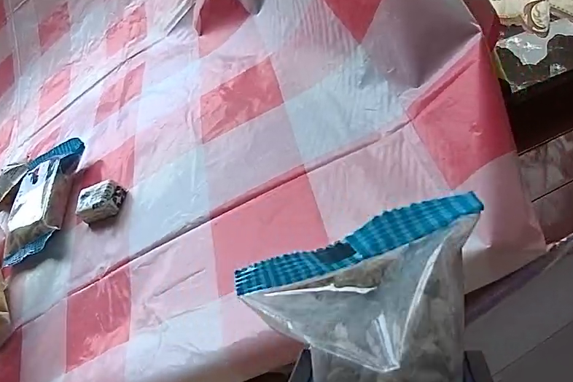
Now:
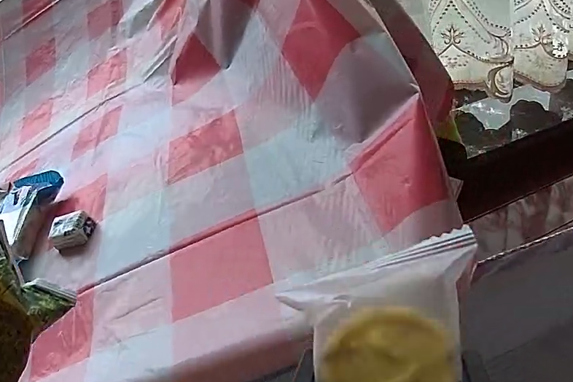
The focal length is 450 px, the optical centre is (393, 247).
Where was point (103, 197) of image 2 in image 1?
[131, 162]
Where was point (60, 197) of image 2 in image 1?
[83, 164]
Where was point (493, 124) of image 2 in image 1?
[531, 59]
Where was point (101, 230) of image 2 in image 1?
[132, 198]
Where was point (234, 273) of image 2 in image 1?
[285, 238]
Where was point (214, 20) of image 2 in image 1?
out of view
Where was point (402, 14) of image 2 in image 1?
out of view
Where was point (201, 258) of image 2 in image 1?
[246, 223]
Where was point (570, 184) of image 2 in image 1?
out of view
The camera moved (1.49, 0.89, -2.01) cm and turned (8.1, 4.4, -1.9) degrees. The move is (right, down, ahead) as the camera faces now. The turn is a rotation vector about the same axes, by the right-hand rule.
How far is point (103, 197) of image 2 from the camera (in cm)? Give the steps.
Match in image 1: (131, 162)
Lens distortion: too large to triangulate
Estimated depth: about 27.6 cm
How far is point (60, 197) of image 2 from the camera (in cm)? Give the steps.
Match in image 1: (83, 164)
Lens distortion: too large to triangulate
Estimated depth: about 29.1 cm
